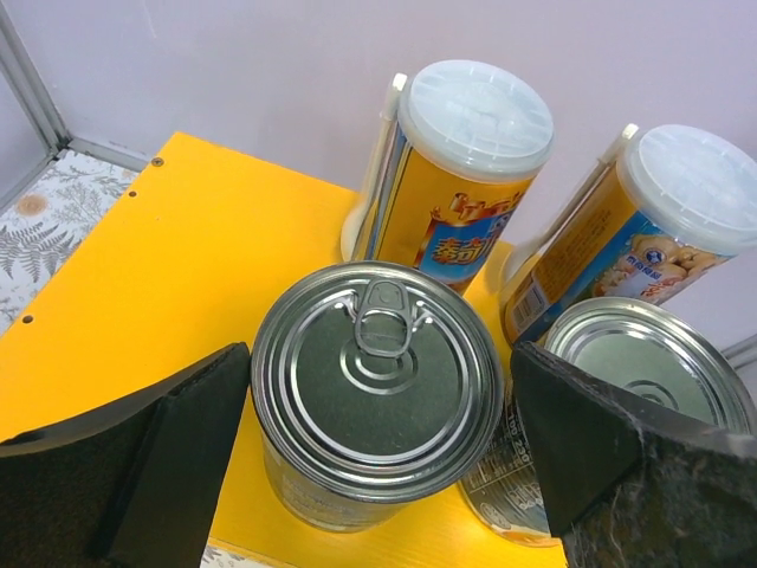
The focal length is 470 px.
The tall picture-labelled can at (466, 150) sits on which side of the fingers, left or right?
Right
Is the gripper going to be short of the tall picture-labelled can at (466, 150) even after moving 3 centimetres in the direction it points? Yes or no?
Yes
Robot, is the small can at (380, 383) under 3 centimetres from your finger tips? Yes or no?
Yes
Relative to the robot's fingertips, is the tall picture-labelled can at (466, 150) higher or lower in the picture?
Higher
